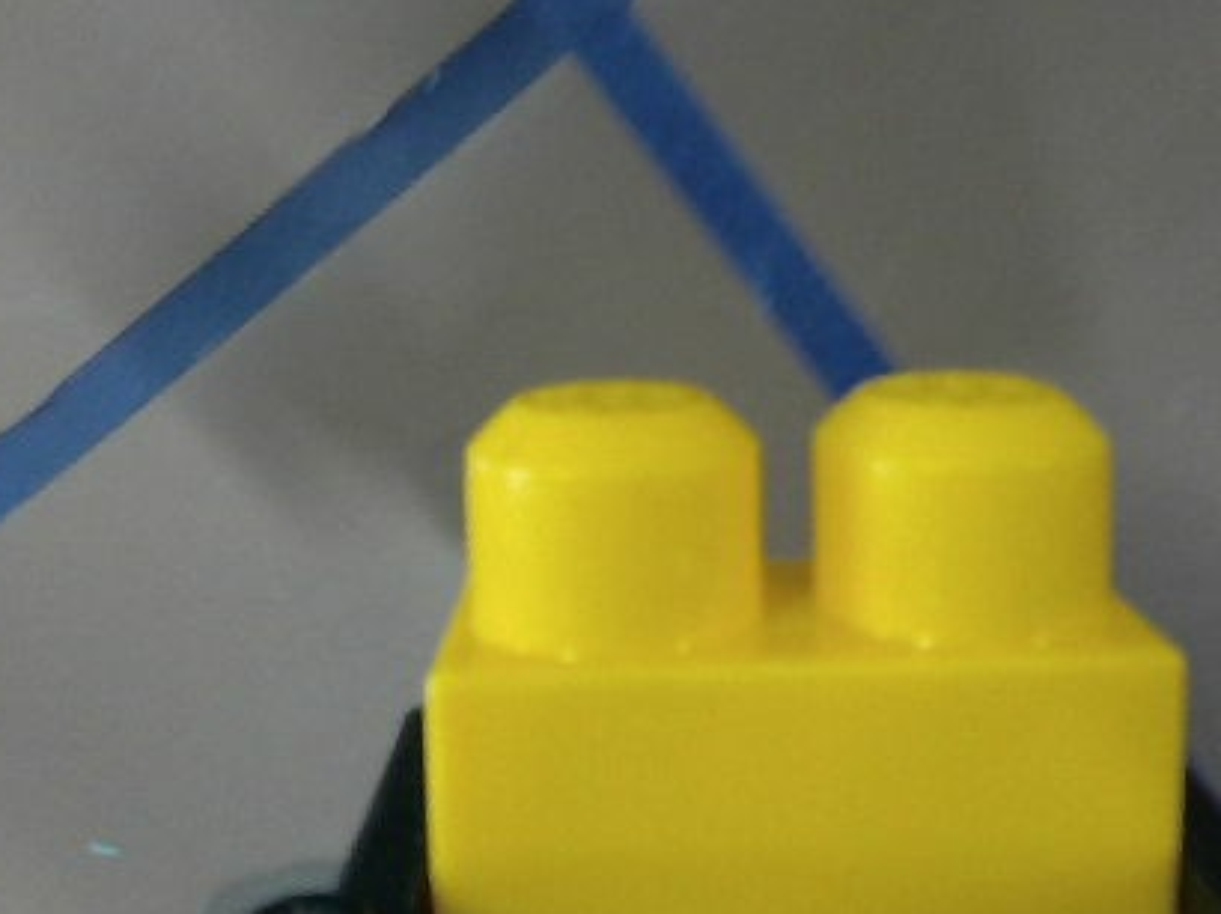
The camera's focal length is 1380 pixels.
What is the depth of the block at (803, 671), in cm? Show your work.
True size ≈ 6.4 cm
Edge pixels: (433, 671), (1186, 671)
Size in pixels = 1186 − 433 = 753 px
Distance from the camera = focal length × true size / size in pixels = 1380 × 6.4 / 753 = 11.7 cm
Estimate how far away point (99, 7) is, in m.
0.191
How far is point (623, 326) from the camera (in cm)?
19.6
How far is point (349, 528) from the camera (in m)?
0.199
